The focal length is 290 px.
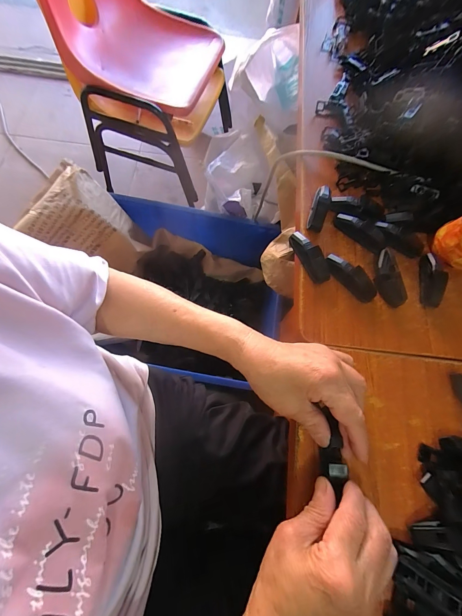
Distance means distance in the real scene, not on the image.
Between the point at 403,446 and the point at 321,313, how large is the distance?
0.164 m

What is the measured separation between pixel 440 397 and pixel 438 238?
0.666 ft

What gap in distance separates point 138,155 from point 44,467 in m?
0.904

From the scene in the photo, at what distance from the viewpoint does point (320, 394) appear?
0.263m

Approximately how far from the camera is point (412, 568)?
0.855 ft

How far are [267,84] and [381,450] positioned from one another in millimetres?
1039

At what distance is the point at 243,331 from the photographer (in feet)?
0.989

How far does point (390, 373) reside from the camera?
1.105 ft

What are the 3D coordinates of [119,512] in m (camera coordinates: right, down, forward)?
(-0.103, 0.189, 0.272)

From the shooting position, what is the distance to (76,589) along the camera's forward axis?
208mm

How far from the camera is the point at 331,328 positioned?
0.351 metres

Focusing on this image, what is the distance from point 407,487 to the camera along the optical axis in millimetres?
298

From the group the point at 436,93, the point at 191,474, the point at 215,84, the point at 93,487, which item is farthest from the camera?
the point at 215,84

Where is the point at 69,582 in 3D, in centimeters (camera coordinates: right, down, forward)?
(-11.3, 19.2, 20.6)

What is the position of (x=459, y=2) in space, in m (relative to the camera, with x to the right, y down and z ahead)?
(0.357, -0.479, 0.461)

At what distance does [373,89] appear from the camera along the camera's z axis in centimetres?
46.2

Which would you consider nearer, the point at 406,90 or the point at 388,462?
the point at 388,462

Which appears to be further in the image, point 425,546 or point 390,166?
point 390,166

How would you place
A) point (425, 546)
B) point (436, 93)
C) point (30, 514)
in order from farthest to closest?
point (436, 93) > point (425, 546) > point (30, 514)

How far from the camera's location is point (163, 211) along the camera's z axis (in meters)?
0.762

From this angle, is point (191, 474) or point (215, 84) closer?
point (191, 474)

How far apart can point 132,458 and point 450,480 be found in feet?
1.010

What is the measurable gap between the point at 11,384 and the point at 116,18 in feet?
3.167
